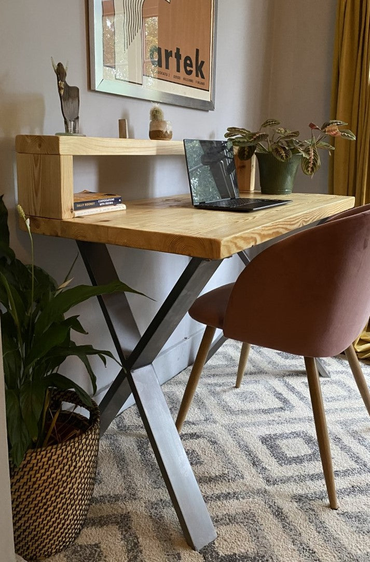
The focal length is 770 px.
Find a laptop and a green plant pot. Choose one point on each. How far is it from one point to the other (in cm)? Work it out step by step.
Laptop: pixel (217, 178), depth ≈ 247.3 cm
Green plant pot: pixel (277, 173), depth ≈ 271.6 cm
Offset in the image plane ≈ 22.4 cm
Depth offset = 271.6 − 247.3 = 24.3 cm
Total distance = √(offset in the image plane² + depth offset²) = √(22.4² + 24.3²) = 33.0 cm
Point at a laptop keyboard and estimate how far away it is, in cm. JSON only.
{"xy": [235, 202], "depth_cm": 239.5}
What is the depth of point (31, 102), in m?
2.078
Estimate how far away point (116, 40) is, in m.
2.294
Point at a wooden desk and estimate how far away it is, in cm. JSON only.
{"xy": [121, 323], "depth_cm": 211.8}
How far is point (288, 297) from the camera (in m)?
2.053
